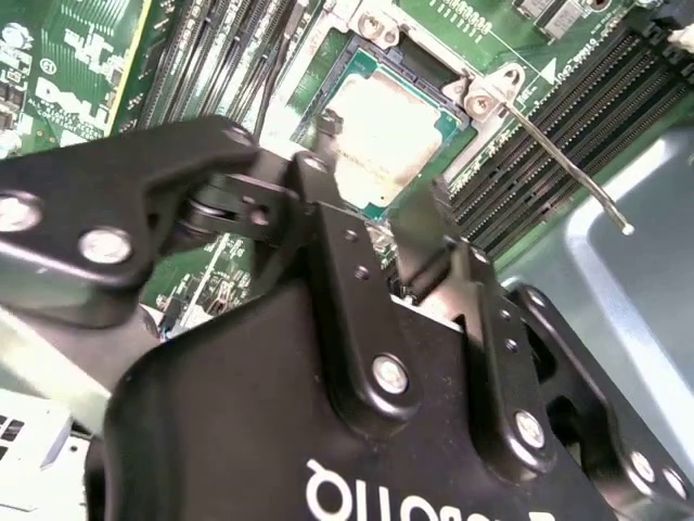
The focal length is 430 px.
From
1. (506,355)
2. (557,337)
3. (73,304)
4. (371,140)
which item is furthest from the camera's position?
(371,140)

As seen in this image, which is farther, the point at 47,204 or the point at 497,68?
the point at 497,68

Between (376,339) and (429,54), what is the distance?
11.3cm

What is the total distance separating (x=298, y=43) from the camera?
0.469 ft

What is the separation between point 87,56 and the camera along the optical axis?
149mm

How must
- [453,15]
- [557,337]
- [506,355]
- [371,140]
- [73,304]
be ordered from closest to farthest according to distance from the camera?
[73,304] < [506,355] < [557,337] < [453,15] < [371,140]

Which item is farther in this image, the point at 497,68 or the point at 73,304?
the point at 497,68

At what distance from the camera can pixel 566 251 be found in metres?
0.179

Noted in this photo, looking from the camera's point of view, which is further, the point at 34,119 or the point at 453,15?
the point at 34,119

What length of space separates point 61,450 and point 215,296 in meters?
0.091

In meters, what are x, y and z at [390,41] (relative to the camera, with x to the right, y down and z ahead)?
(0.015, -0.071, 0.141)

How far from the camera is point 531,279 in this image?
18.8 centimetres

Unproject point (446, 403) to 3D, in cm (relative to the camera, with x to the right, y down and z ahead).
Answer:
(1.9, 2.6, 7.9)

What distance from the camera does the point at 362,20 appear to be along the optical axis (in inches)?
5.26

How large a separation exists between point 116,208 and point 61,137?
12.9 cm

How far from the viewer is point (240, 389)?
0.198 ft

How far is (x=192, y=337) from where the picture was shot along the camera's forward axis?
64mm

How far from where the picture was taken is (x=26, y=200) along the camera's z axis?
0.062 m

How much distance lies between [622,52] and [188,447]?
0.169m

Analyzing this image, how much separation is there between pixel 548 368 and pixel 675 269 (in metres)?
0.067

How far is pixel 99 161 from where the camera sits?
0.077 m

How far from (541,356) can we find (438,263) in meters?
0.040

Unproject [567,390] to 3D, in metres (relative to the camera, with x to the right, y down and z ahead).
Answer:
(0.056, 0.033, 0.107)
